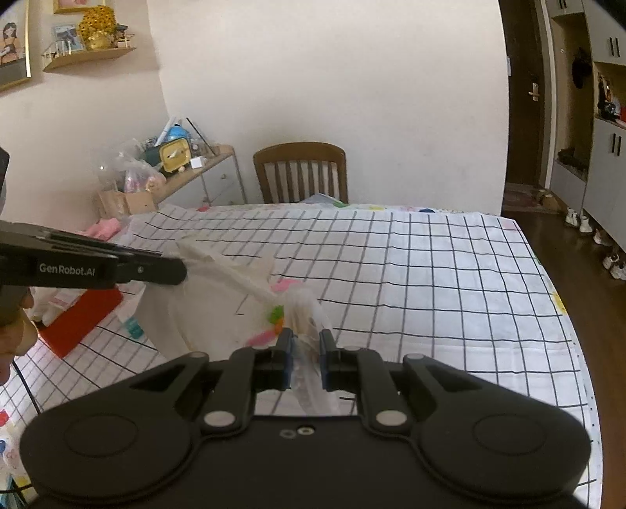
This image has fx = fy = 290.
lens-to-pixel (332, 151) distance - 109.7 centimeters.
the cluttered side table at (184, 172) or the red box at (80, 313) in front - The red box.
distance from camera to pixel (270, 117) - 121.9 centimeters.
